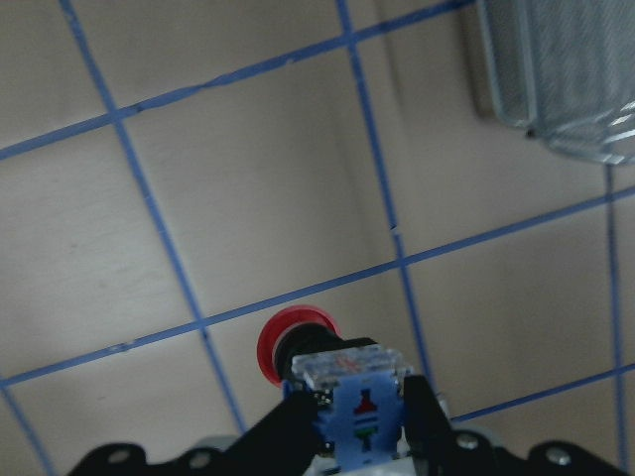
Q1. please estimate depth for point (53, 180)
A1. 449 mm

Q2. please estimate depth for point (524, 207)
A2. 546 mm

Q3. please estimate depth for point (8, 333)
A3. 484 mm

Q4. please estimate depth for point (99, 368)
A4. 513 mm

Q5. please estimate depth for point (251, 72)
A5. 452 mm

